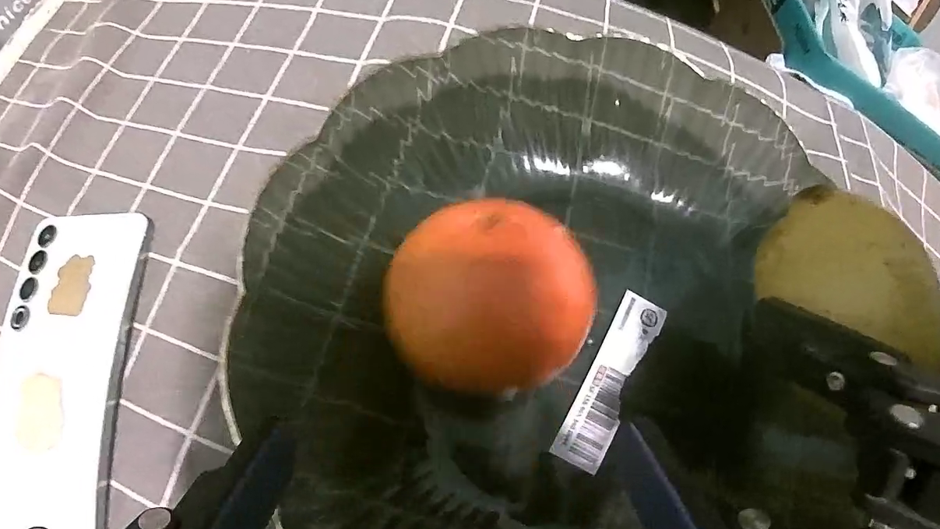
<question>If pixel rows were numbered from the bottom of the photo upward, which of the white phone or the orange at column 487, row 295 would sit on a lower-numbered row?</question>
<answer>the white phone</answer>
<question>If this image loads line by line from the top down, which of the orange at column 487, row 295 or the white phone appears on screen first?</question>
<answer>the orange</answer>
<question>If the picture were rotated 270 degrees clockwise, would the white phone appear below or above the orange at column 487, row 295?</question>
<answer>below</answer>
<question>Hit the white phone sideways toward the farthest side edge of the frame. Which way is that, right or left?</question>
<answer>right</answer>
